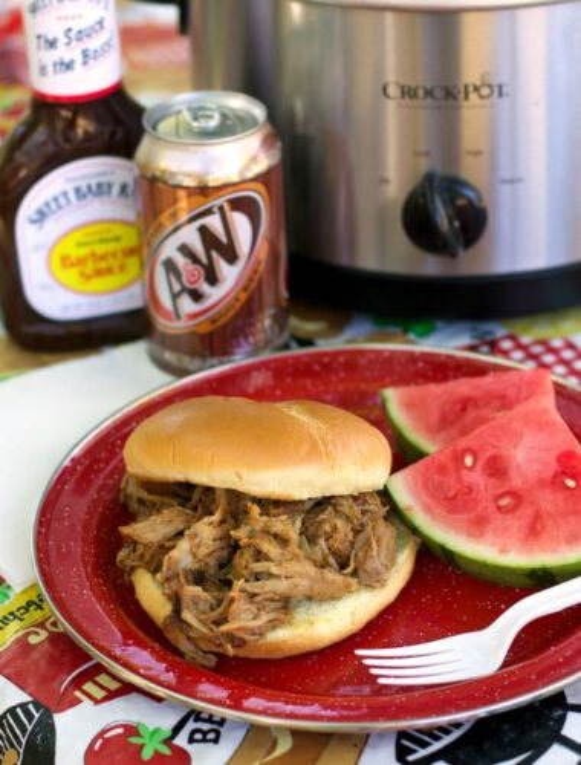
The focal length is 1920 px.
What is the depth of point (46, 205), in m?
0.885
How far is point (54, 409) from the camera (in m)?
0.878
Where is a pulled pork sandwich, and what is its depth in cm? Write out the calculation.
Location: (259, 525)
Edges: (124, 494), (412, 562)
Apparent span = sqrt((412 - 124)^2 + (562 - 494)^2) = 296 px
Physical span: about 11.1 cm
Distance = focal length * physical span / apparent span = 1920 * 11.1 / 296 = 72.0 cm
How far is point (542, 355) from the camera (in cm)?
91.7
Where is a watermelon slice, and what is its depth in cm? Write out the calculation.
Location: (457, 407)
Edges: (392, 427), (549, 378)
Apparent span = sqrt((549 - 392)^2 + (427 - 378)^2) = 164 px
Physical span: about 7.0 cm
Distance = focal length * physical span / apparent span = 1920 * 7.0 / 164 = 82.0 cm
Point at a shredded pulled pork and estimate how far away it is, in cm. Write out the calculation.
Location: (249, 556)
Edges: (118, 562), (393, 550)
Apparent span = sqrt((393 - 118)^2 + (562 - 550)^2) = 275 px
Physical span: about 10.3 cm
Distance = focal length * physical span / apparent span = 1920 * 10.3 / 275 = 71.9 cm
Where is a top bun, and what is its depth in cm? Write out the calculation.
Location: (259, 449)
Edges: (127, 442), (390, 455)
Apparent span = sqrt((390 - 127)^2 + (455 - 442)^2) = 263 px
Physical span: about 10.0 cm
Distance = focal length * physical span / apparent span = 1920 * 10.0 / 263 = 73.0 cm
